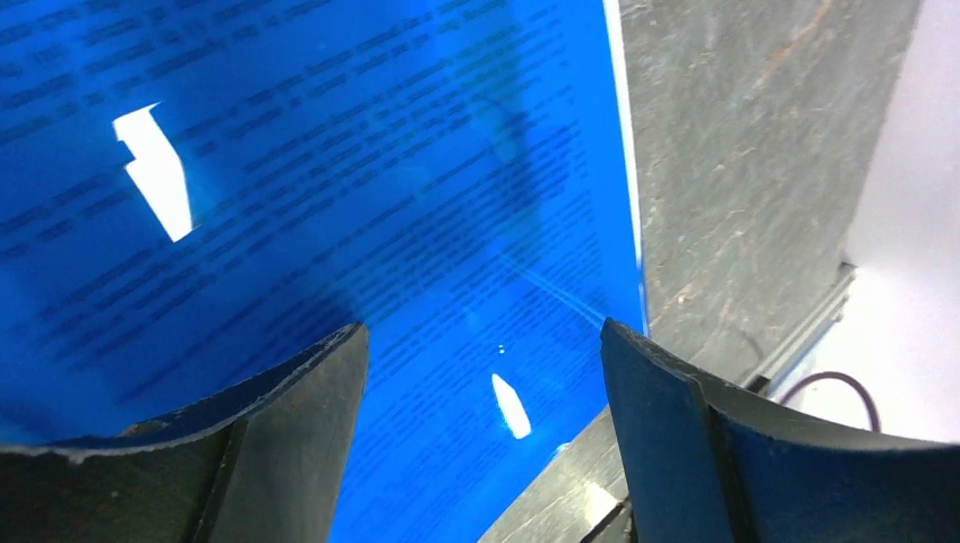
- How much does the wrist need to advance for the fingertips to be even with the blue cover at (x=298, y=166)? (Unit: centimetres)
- 1.7 centimetres
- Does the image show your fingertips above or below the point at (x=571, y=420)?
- above
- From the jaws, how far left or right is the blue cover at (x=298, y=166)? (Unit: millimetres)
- 45 millimetres to the left
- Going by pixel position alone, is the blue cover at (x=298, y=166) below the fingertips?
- no
